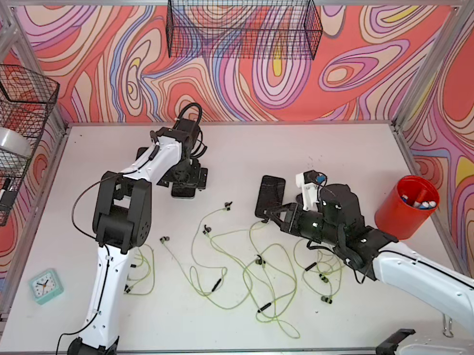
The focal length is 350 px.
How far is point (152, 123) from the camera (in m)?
1.259
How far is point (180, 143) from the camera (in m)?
0.790
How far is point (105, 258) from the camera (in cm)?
64.4
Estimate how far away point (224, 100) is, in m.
1.202
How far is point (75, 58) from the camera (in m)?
1.066
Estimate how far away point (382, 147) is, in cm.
116.5
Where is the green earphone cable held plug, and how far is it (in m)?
(329, 300), 0.848 m
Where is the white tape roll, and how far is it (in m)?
(10, 149), 0.739 m
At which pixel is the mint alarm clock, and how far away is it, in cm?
(46, 286), 85.6 cm
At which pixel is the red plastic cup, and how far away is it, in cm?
(408, 206), 84.6 cm
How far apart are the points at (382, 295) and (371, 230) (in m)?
0.297
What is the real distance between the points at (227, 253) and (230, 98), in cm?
52.3
